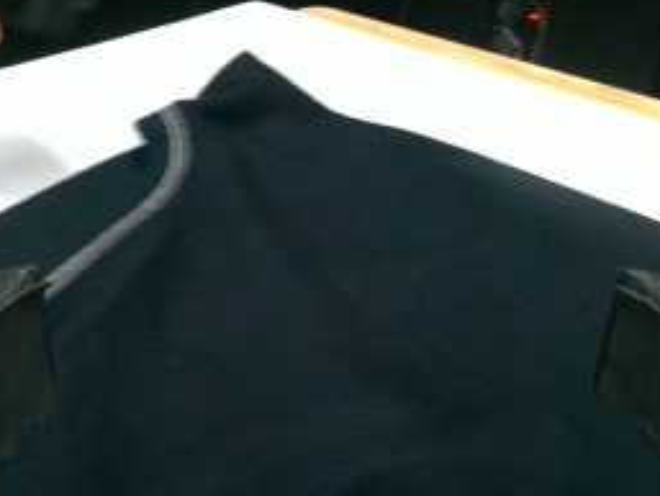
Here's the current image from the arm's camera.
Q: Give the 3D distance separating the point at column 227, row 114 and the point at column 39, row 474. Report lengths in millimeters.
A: 225
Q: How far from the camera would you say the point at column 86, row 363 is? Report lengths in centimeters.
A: 18.8
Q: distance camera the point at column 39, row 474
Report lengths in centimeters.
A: 15.4
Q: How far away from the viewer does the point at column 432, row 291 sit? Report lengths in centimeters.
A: 23.7
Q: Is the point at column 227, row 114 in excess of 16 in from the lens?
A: no
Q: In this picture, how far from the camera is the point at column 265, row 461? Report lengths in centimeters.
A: 16.7
